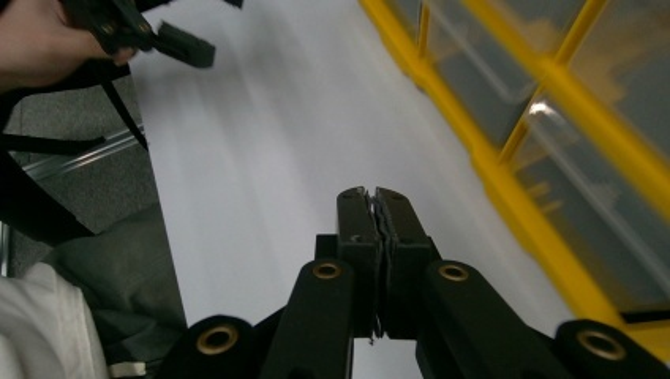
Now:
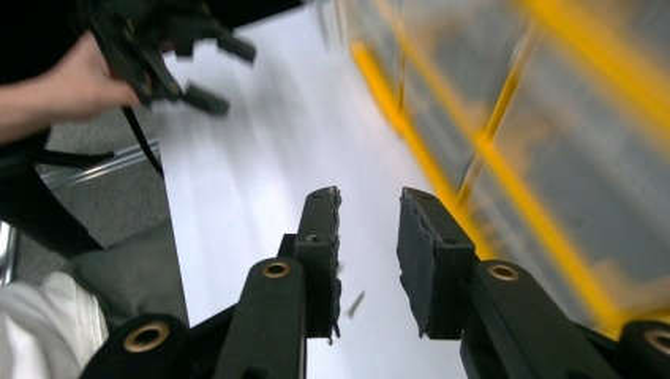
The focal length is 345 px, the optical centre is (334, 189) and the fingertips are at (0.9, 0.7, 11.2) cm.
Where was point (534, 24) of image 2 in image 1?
out of view
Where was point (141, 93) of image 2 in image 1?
[101, 35]
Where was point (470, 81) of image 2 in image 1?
out of view
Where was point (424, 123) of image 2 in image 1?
[460, 62]
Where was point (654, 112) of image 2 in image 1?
out of view
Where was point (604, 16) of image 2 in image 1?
out of view
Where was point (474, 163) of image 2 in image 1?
[535, 99]
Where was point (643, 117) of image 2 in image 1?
out of view
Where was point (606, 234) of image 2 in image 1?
out of view
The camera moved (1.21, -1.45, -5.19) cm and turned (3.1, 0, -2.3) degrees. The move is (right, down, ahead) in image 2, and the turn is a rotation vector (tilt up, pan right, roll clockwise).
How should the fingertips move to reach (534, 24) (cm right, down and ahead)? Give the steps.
In image 1: out of view, so can't triangulate
Depth by eye ≈ 14.3 cm
Right of the camera = (x - centre x) · depth / focal length = (534 - 334) · 14.3 / 345 = 8.3 cm
Down from the camera = (y - centre y) · depth / focal length = (24 - 189) · 14.3 / 345 = -6.8 cm
Offset = (right, down, depth) - fingertips = (8.3, -6.8, 14.3) - (0.9, 0.7, 11.2) = (7.4, -7.5, 3.1) cm
Would closing now pinch that exact spot? no
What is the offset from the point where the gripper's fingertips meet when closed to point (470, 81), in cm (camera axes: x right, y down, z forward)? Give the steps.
In image 1: out of view, so can't triangulate
Depth by eye ≈ 20.9 cm
Right of the camera = (x - centre x) · depth / focal length = (470 - 334) · 20.9 / 345 = 8.2 cm
Down from the camera = (y - centre y) · depth / focal length = (81 - 189) · 20.9 / 345 = -6.5 cm
Offset = (right, down, depth) - fingertips = (8.2, -6.5, 20.9) - (0.9, 0.7, 11.2) = (7.3, -7.2, 9.7) cm
Would closing now pinch that exact spot? no
